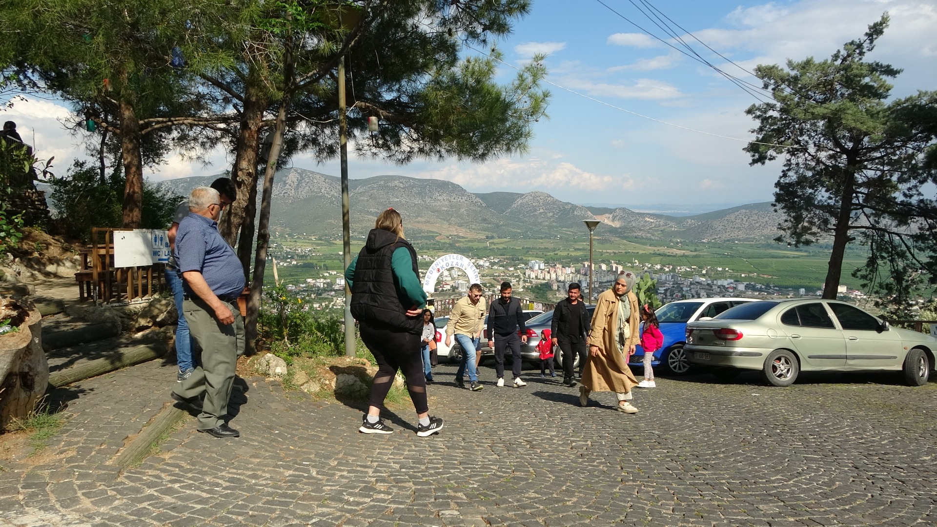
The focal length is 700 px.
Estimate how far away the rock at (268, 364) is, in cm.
775.8
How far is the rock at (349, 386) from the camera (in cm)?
784.8
